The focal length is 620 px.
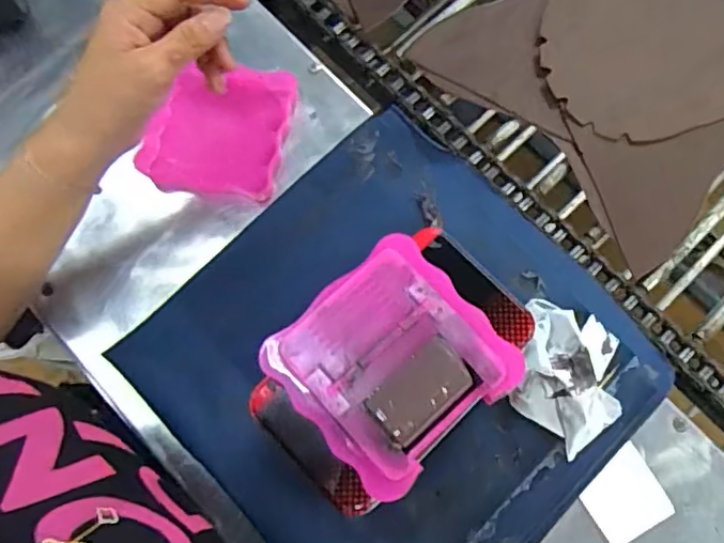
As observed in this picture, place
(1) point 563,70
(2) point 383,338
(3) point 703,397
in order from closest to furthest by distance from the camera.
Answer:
(2) point 383,338
(3) point 703,397
(1) point 563,70

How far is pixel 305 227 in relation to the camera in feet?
1.595

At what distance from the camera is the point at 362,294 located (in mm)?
338

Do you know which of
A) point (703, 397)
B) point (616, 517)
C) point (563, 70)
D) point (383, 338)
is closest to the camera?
point (383, 338)

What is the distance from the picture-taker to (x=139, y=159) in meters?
0.490

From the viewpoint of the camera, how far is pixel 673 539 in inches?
16.47

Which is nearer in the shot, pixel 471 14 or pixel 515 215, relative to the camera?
pixel 515 215

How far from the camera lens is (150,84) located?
0.370m

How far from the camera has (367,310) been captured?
13.22 inches

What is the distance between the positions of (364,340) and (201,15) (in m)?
0.220

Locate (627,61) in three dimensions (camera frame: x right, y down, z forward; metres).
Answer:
(0.224, -0.178, 0.511)

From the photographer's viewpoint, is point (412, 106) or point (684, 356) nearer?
point (684, 356)

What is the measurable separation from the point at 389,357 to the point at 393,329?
0.049 feet

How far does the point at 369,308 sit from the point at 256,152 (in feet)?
0.709

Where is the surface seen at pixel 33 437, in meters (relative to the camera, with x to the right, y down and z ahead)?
(-0.145, 0.074, 0.284)

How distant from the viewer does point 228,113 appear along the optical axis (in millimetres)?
513

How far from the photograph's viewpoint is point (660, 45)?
509 mm

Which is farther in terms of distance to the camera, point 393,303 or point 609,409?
point 609,409

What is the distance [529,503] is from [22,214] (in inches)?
15.18

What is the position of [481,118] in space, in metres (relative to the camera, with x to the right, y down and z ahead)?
(0.102, -0.131, 0.522)

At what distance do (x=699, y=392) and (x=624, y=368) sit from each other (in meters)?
0.077

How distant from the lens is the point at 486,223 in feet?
1.561

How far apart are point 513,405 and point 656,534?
5.17 inches
